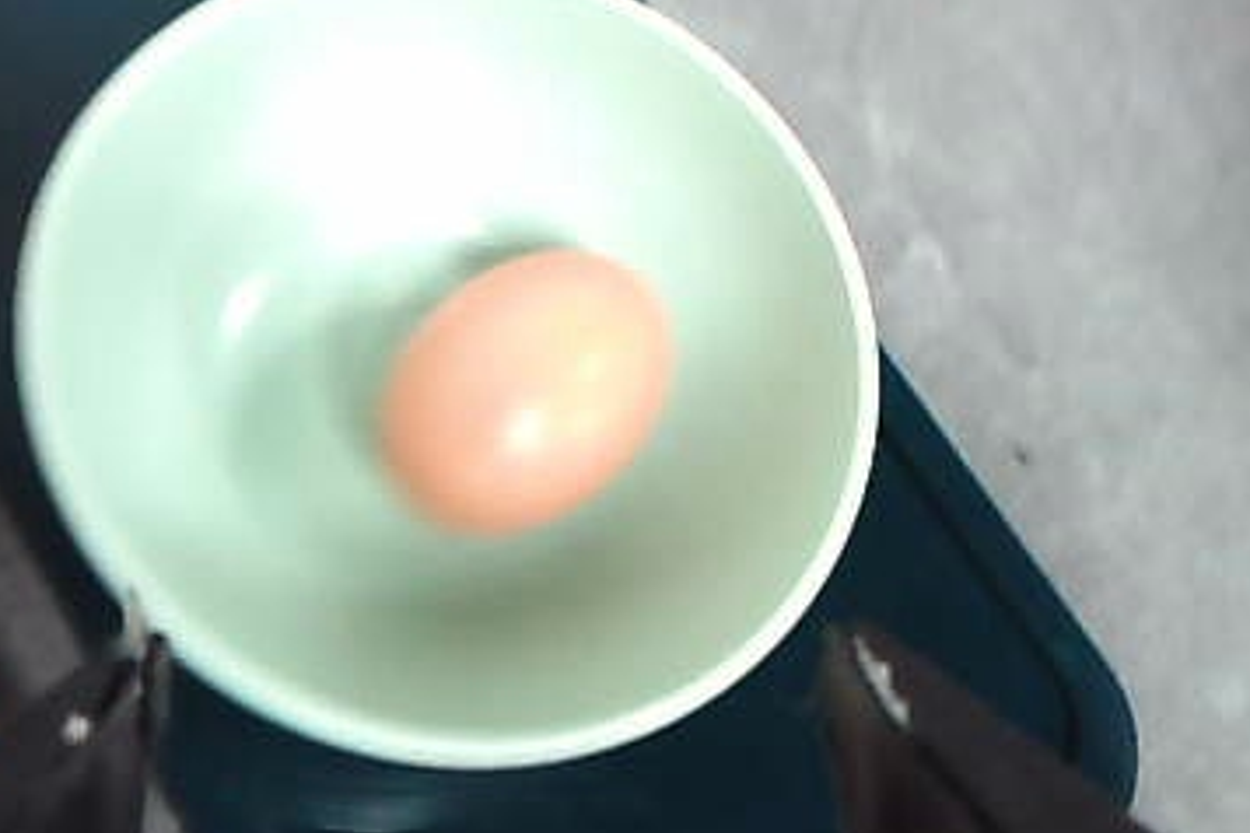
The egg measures 0.058 m across.
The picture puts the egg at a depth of 0.277 m.
